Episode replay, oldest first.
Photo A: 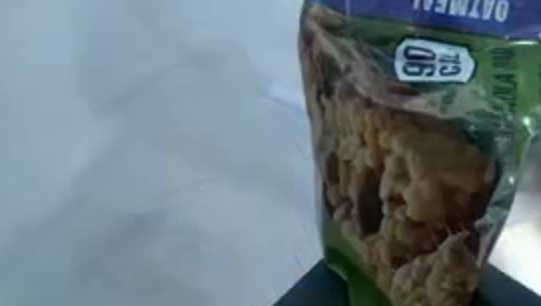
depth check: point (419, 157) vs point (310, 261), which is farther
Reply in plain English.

Point (310, 261), it's more distant.

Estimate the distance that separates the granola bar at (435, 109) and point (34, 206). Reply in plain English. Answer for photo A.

Somewhere around 10.1 inches.

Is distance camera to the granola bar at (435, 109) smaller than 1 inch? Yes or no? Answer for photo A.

No

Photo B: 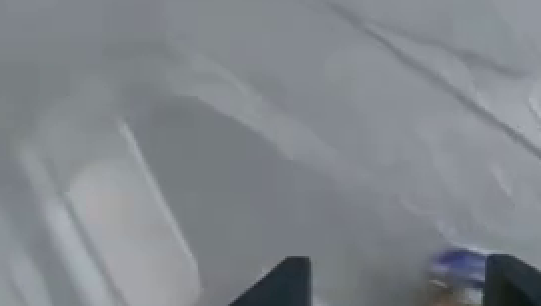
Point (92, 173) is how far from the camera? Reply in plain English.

Roughly 9.7 inches from the viewpoint.

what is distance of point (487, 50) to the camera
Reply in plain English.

Approximately 10.5 inches.

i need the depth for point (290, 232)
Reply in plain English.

Depth: 9.6 inches.

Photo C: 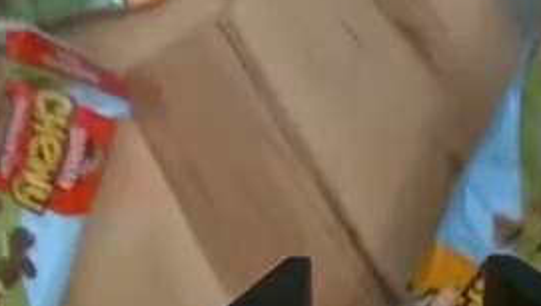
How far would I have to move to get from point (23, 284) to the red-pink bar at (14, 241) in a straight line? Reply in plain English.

Roughly 0.5 inches.

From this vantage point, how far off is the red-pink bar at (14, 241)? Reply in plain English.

7.2 inches, roughly.

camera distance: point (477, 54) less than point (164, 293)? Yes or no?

Yes

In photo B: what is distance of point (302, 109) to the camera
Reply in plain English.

About 10.1 inches.

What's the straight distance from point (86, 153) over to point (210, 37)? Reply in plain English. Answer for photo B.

Best guess: 2.6 inches.

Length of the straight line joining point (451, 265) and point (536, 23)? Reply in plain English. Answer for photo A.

Just about 1.3 inches.

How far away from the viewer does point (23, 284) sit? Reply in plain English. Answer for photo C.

The camera is 7.3 inches from point (23, 284).

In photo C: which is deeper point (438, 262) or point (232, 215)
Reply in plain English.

Point (232, 215) is further.

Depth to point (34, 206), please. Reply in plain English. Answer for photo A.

I'd say 11.8 inches.

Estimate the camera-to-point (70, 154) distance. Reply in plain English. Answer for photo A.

12.5 inches.

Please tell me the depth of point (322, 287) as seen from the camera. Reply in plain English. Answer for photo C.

Maybe 6.8 inches.

